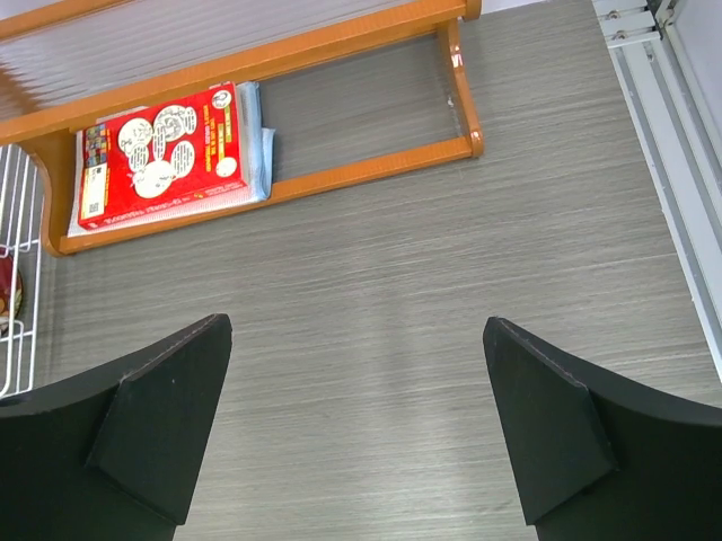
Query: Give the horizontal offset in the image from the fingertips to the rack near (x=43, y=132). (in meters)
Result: 0.274 left
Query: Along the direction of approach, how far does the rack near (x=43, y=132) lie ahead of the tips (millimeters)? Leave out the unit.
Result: 250
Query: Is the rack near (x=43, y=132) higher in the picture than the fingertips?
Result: yes
